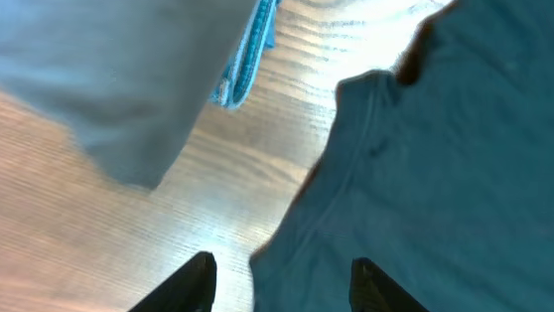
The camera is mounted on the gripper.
* **range to the spot at (29,134):** 22.2 centimetres
* **less depth (the spot at (469,112) vs the spot at (181,25)):** the spot at (181,25)
* **range to the spot at (447,197):** 22.2 centimetres
* **estimated depth of the spot at (386,117):** 20.8 centimetres
* **straight-line distance the spot at (181,25) to the spot at (376,55):** 13.1 centimetres
* **the spot at (376,55) depth value:** 19.9 centimetres
